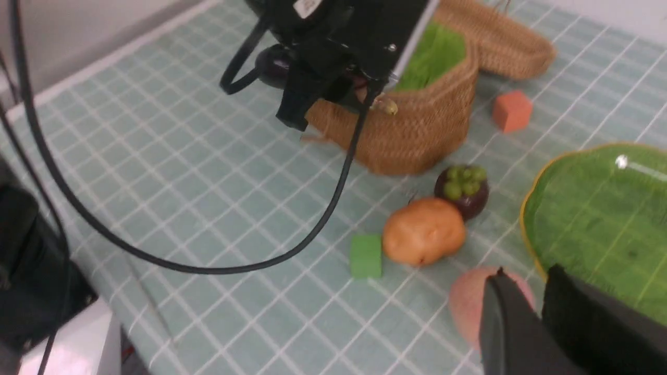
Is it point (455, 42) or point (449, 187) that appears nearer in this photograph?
point (449, 187)

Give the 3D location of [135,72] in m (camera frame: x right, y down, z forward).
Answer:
(-0.364, -0.217, 0.831)

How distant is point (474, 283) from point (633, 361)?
1.236ft

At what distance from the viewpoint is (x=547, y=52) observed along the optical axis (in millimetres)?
653

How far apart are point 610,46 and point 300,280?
61.0cm

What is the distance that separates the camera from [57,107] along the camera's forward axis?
79.0 cm

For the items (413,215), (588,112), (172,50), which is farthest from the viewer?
(172,50)

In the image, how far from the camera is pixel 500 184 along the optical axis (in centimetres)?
59.5

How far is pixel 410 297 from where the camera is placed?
0.509m

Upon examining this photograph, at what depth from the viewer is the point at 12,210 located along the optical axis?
459 millimetres

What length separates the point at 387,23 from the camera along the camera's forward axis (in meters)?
0.327

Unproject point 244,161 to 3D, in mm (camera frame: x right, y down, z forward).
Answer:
(-139, -48, 665)

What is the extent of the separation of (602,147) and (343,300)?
1.166 feet

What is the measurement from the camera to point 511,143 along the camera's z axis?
0.636 meters

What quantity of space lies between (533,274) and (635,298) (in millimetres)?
100

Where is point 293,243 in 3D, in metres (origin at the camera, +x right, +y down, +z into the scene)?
(-0.060, 0.057, 0.569)

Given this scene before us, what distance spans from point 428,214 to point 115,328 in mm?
379

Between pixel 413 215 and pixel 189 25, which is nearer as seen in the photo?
pixel 413 215

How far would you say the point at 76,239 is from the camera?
603mm

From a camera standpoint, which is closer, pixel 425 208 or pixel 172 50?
pixel 425 208

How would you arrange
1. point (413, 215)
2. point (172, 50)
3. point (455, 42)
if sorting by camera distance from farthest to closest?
point (172, 50) → point (455, 42) → point (413, 215)

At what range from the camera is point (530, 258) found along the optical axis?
52.4 centimetres

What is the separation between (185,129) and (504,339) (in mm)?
703
